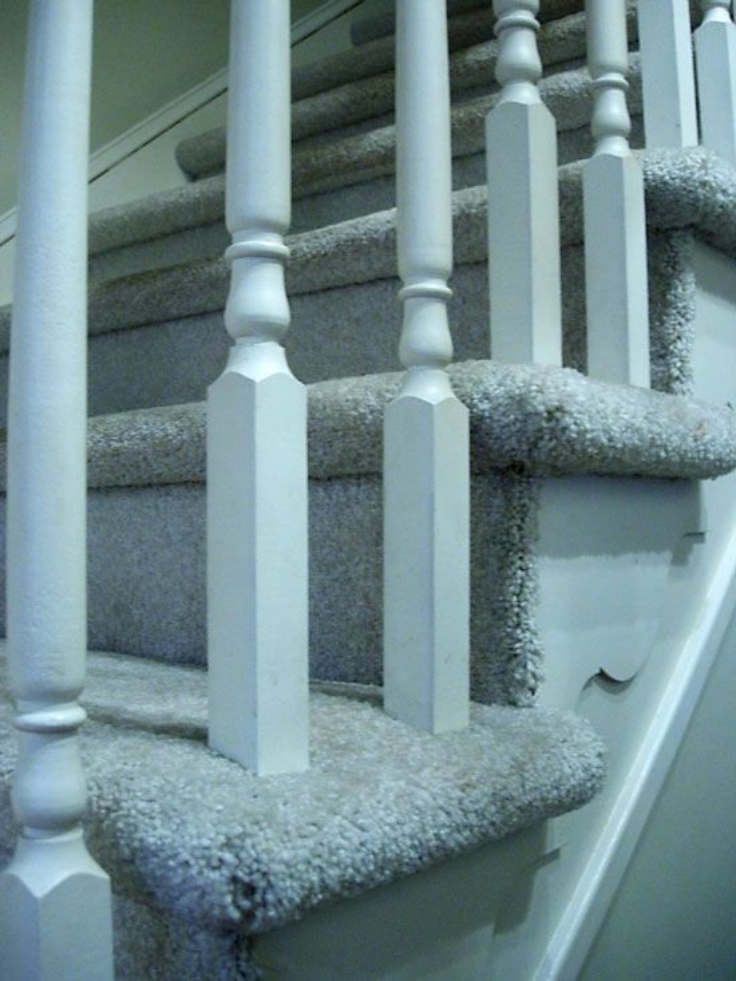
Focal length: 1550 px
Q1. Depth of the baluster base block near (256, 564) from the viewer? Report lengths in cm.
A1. 63.2 centimetres

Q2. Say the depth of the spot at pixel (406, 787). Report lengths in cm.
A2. 63.7 centimetres

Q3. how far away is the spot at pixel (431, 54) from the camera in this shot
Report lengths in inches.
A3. 27.3 inches

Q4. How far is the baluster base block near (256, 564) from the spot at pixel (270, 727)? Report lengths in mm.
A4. 67 millimetres

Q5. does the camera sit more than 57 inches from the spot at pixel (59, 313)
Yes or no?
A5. No

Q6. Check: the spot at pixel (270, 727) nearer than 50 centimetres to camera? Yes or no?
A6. No

